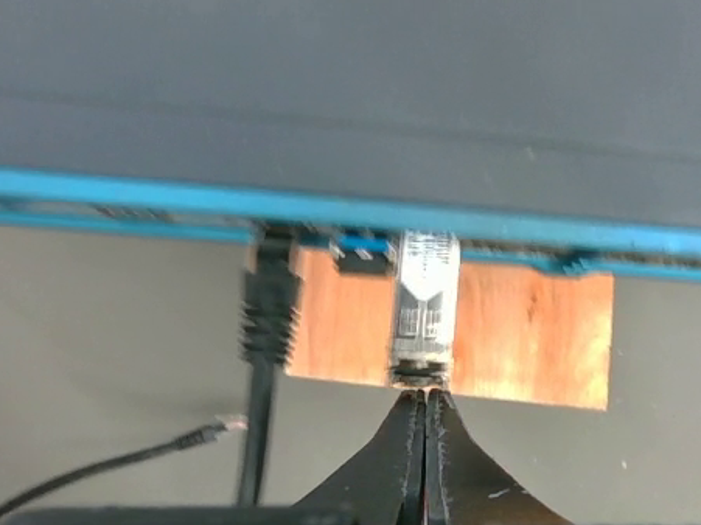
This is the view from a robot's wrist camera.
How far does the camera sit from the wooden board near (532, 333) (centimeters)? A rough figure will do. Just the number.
43
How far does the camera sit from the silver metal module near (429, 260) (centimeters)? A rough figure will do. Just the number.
14
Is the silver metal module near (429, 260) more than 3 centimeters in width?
No.
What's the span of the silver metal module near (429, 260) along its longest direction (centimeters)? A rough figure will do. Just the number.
3
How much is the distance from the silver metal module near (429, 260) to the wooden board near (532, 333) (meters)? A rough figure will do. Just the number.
0.30
